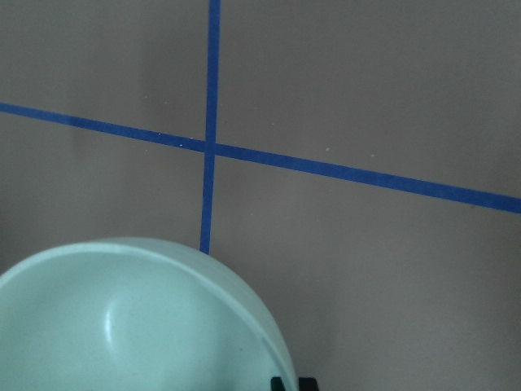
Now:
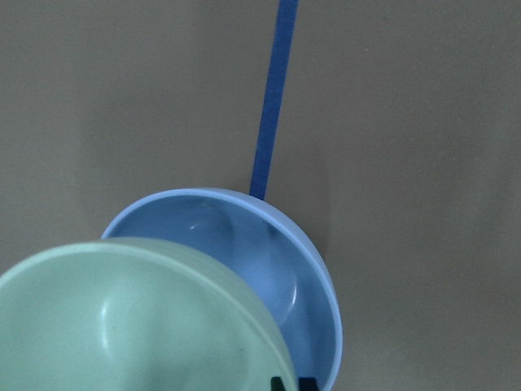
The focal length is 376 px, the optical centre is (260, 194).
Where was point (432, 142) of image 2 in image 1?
[292, 269]
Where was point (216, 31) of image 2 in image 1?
[171, 194]
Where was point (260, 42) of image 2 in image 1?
[195, 203]
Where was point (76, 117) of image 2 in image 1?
[96, 232]
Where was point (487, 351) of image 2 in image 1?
out of view
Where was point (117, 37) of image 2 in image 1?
[117, 190]
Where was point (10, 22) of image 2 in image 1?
[57, 174]
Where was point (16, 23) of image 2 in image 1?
[60, 175]
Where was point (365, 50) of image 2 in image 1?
[251, 213]
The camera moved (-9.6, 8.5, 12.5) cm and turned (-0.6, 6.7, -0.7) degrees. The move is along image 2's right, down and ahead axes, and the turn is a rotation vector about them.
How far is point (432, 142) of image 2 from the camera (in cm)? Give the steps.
Same point in image 1: (292, 269)
Lens distortion: small
Without the rotation = (292, 269) rotated by (0.6, -6.7, 0.7) degrees = (247, 265)
Shift in x = 247 - 432 = -185 px
Pixels from centre = 247 - 260 = -13 px
Depth = (focal length * move right - pixels from centre * move ahead) / shift = (376 * (-9.6) - (-13) * 12.5) / (-185) = (-3609.6 - (-162.5)) / (-185) = -3447.1 / (-185) = 18.6 cm
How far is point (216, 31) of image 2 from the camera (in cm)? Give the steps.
Same point in image 1: (171, 194)
Lens distortion: small
Without the rotation = (171, 194) rotated by (0.6, -6.7, 0.7) degrees = (123, 189)
Shift in y = 189 - 31 = 158 px
Pixels from centre = 189 - 194 = -5 px
Depth = (focal length * move down - pixels from centre * move ahead) / shift = (376 * 8.5 - (-5) * 12.5) / 158 = (3196 - (-62.5)) / 158 = 3258.5 / 158 = 20.6 cm
